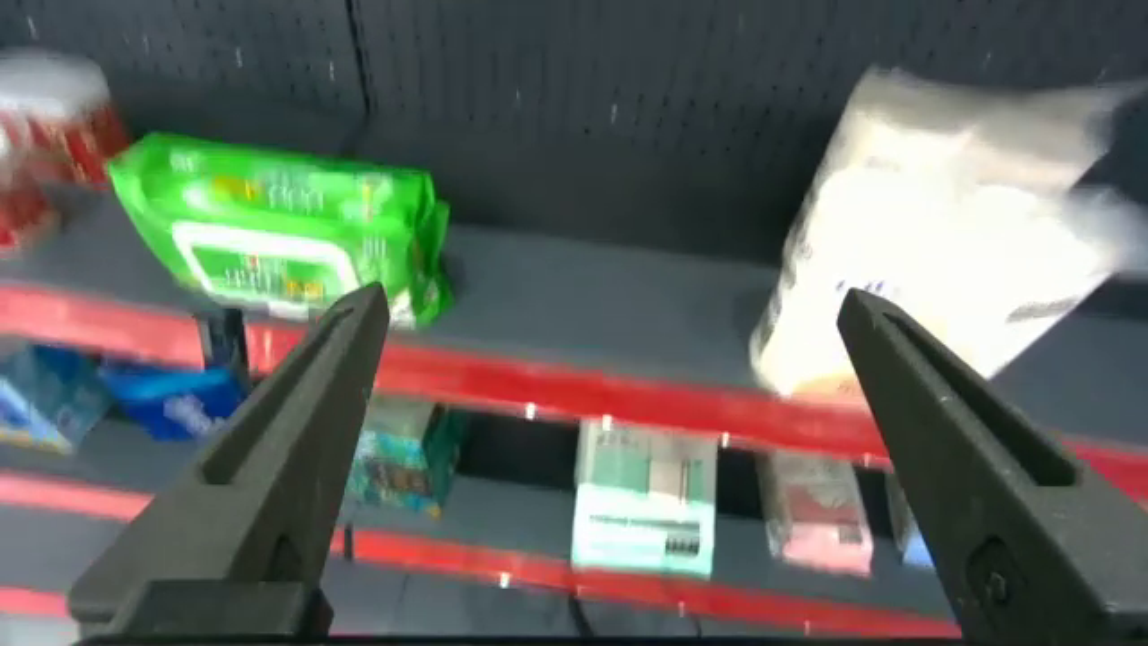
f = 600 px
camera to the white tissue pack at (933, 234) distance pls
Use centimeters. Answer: 30.6
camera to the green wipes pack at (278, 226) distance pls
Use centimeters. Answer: 36.4
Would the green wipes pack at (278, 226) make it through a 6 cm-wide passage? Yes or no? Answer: No
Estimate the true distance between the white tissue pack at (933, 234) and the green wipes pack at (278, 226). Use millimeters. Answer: 372
